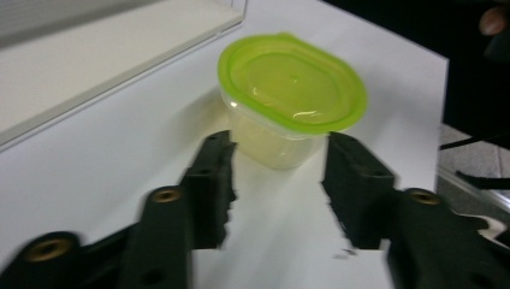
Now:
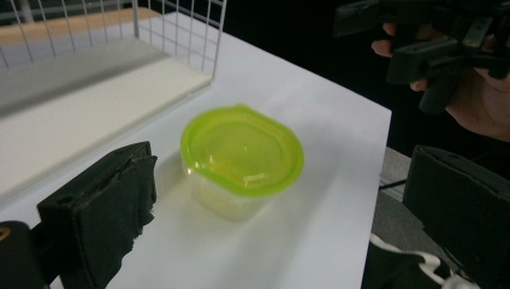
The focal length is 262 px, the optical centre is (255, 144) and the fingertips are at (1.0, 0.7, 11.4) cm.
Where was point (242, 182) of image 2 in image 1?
[293, 118]
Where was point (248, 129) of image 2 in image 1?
[296, 61]
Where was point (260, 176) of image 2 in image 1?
[313, 113]
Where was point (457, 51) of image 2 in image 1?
out of view
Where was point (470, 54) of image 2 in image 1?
out of view
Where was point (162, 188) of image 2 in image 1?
[194, 131]
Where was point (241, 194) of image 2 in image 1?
[295, 130]
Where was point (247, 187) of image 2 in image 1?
[302, 122]
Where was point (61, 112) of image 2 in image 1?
[76, 44]
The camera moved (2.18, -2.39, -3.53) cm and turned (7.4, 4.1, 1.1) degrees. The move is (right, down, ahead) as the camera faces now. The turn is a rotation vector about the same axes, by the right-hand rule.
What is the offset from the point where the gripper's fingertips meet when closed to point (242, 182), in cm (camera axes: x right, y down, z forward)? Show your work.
Match in image 1: (293, 118)
Lens distortion: small
With the camera's turn undone = (293, 118) rotated by (-7.4, -4.1, -1.1) degrees = (274, 151)
Parallax in x = 274 - 242 = 32 px
Pixels from centre = 274 - 255 = 19 px
Depth = (focal length * move right - pixels from centre * move ahead) / parallax = (262 * 2.18 - 19 * (-3.53)) / 32 = (571.16 - (-67.07)) / 32 = 638.23 / 32 = 19.9 cm
Right of the camera = (x - centre x) * depth / focal length = (242 - 255) * 19.9 / 262 = -1.0 cm
Down from the camera = (y - centre y) * depth / focal length = (182 - 144) * 19.9 / 262 = 2.9 cm
From the fingertips = (right, down, depth) - fingertips = (-1.0, 2.9, 19.9) - (1.0, 0.7, 11.4) = (-2.0, 2.2, 8.5) cm
Between the fingers? no
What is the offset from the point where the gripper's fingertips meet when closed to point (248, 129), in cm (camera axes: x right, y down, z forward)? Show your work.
Match in image 1: (296, 61)
Lens distortion: small
With the camera's turn undone = (296, 61) rotated by (-7.4, -4.1, -1.1) degrees = (275, 97)
Parallax in y = 97 - 129 = -32 px
Pixels from centre = 97 - 144 = -47 px
Depth = (focal length * move down - pixels from centre * move ahead) / parallax = (262 * (-2.39) - (-47) * (-3.53)) / (-32) = (-626.18 - 165.91) / (-32) = -792.09 / (-32) = 24.8 cm
Right of the camera = (x - centre x) * depth / focal length = (248 - 255) * 24.8 / 262 = -0.7 cm
Down from the camera = (y - centre y) * depth / focal length = (129 - 144) * 24.8 / 262 = -1.4 cm
From the fingertips = (right, down, depth) - fingertips = (-0.7, -1.4, 24.8) - (1.0, 0.7, 11.4) = (-1.7, -2.1, 13.4) cm
Between the fingers? no
